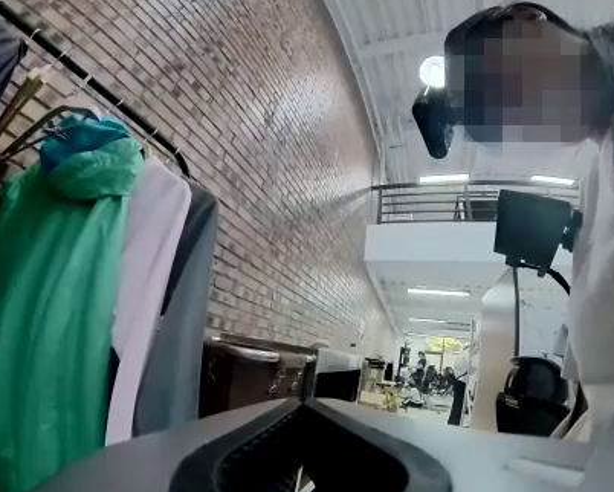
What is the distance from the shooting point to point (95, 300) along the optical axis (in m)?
0.227

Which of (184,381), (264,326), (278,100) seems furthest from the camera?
(278,100)

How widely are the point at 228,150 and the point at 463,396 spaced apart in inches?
164.51

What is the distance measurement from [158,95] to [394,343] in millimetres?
5586

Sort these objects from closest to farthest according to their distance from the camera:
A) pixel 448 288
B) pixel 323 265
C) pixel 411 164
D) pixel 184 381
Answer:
pixel 184 381 < pixel 323 265 < pixel 448 288 < pixel 411 164

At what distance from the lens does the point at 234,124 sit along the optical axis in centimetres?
107.0

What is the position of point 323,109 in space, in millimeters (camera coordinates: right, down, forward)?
(161, -1327, 2128)

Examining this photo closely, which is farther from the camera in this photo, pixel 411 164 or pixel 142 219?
pixel 411 164

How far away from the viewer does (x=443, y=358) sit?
160.19 inches

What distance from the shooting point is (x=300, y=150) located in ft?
5.492

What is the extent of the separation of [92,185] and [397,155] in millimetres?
5134

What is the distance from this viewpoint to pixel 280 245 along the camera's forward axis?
1403mm

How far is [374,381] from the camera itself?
10.884 ft

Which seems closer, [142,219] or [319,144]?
[142,219]

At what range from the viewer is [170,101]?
75.1 cm

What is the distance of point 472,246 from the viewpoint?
2.738m

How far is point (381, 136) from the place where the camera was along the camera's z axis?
439.9cm

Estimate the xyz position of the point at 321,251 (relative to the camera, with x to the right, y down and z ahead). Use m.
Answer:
(0.123, 0.043, 1.954)

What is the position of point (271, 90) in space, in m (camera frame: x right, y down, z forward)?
(-0.216, -0.998, 1.363)

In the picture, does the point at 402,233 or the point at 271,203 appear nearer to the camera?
the point at 271,203

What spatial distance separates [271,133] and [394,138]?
13.402 ft

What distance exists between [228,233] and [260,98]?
851 mm

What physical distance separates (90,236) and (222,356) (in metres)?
0.357
